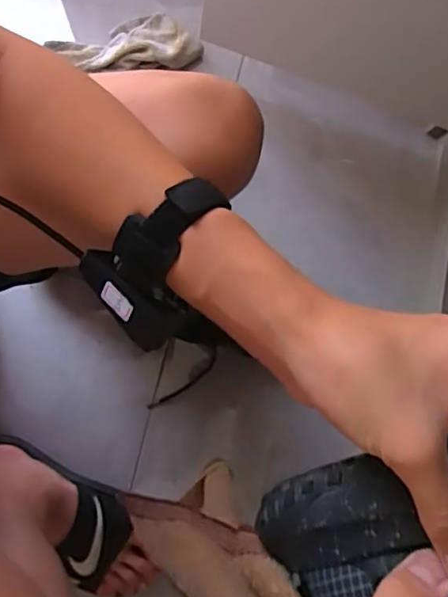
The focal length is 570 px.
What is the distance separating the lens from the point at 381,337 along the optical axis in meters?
0.28

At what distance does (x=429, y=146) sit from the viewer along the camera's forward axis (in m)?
0.94

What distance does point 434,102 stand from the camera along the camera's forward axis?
31.13 inches

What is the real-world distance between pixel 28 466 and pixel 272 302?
2.021 feet

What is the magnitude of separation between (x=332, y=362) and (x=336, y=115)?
74.3 cm

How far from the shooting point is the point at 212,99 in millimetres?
372

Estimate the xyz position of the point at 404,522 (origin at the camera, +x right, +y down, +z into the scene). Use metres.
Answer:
(0.083, 0.100, 0.311)

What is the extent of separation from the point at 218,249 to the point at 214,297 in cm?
2.5

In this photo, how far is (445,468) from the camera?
272 mm

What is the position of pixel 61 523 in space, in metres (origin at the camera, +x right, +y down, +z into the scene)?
(-0.205, 0.266, 0.759)

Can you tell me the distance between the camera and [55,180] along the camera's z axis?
32.5cm

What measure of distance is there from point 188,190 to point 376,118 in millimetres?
721

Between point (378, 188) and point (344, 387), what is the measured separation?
2.441 feet

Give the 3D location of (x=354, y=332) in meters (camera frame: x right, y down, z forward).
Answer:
(0.059, 0.012, 0.280)

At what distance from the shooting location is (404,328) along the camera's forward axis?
0.29 metres

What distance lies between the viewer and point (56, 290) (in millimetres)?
876

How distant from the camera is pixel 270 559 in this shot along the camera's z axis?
366 mm
